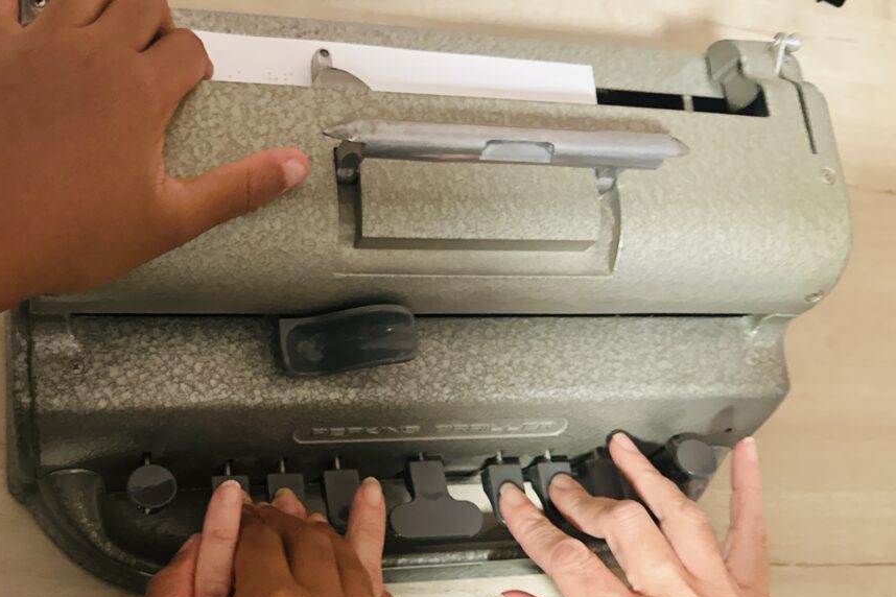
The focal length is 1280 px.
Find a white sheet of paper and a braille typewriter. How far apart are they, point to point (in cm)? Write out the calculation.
White sheet of paper: at (400, 69), depth ≈ 59.8 cm
Braille typewriter: at (438, 289), depth ≈ 57.6 cm
Difference in the image plane ≈ 10.7 cm
Depth difference = 59.8 - 57.6 = 2.2 cm
Distance = √(difference in the image plane² + depth difference²) = √(10.7² + 2.2²) = 10.9 cm
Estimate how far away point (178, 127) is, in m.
0.528
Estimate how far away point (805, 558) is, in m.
0.691
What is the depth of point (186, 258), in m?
0.536
